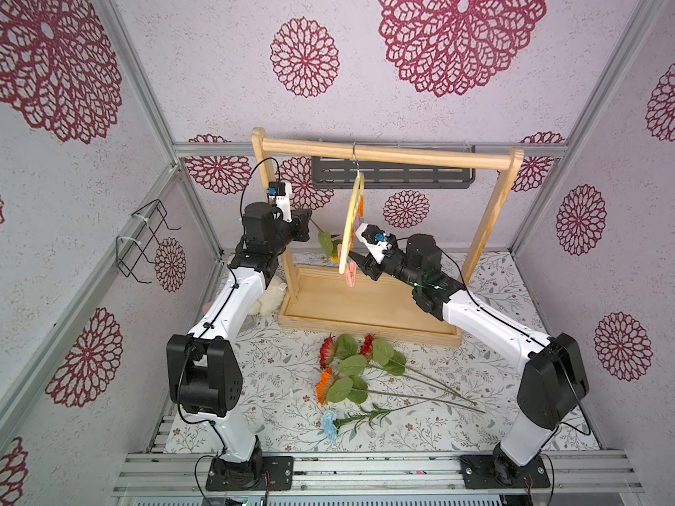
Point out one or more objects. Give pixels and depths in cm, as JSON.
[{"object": "aluminium front rail", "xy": [573, 472], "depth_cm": 77.5}, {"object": "blue artificial flower", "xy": [330, 423], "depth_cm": 78.8}, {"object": "orange artificial flower", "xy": [330, 388], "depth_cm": 81.8}]
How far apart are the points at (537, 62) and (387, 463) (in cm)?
107.8
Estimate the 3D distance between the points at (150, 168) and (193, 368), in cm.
65.5
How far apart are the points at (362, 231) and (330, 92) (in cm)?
45.8
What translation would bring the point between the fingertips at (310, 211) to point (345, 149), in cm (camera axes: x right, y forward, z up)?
9.7, -19.9, 8.2
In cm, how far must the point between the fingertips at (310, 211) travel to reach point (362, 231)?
24.6
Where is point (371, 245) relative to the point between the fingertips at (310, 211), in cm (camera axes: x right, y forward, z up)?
15.0, -18.3, -11.1
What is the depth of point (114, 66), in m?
0.740
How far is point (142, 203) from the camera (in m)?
0.832
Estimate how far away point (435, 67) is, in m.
0.797
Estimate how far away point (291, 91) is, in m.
0.836
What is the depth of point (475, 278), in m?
1.158
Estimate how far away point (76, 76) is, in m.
0.637
